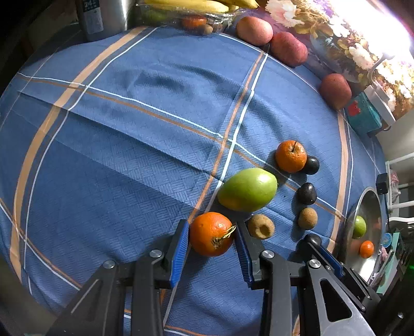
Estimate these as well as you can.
**Say how far the point at x=307, y=123 is from the orange seen at x=212, y=234. Give it in mm.**
218

**What distance is the orange seen at x=212, y=234 from the camera at in mm?**
108

**For the point at x=196, y=240 and the point at x=206, y=129, which is farther from the camera?**
point at x=206, y=129

